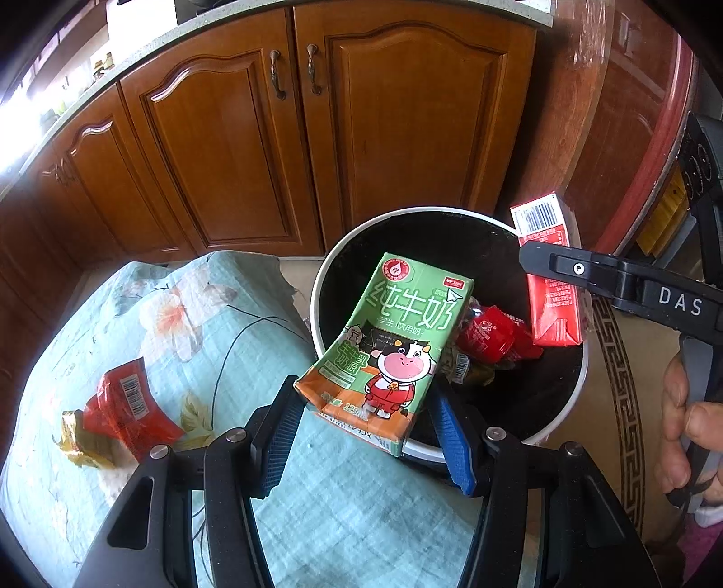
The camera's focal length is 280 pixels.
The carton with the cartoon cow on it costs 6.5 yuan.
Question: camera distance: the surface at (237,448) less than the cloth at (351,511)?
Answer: Yes

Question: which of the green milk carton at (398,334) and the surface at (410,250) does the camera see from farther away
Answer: The surface at (410,250)

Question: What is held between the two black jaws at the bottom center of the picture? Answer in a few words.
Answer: A green drink carton

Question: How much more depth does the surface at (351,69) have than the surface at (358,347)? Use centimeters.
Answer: Approximately 26.5cm

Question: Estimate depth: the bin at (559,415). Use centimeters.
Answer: Approximately 14.2cm

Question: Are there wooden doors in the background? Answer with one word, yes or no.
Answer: Yes

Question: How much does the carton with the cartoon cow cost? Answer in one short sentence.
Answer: It costs 6.5 yuan.

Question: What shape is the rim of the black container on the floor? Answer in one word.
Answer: Round

